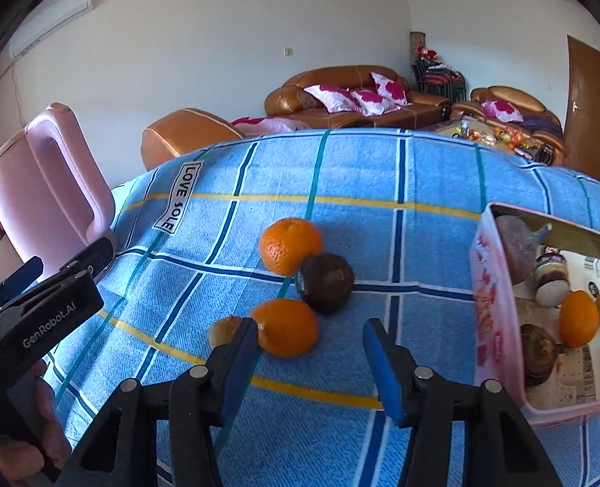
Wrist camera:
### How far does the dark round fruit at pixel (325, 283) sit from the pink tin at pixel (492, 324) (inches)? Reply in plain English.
Looks like 4.1 in.

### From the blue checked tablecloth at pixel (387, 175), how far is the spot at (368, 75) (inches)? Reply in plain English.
The distance is about 116.2 in.

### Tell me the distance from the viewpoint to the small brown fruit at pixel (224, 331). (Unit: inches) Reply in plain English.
5.2 in.

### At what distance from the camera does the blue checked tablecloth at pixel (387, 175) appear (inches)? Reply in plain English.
Maybe 8.1 in.

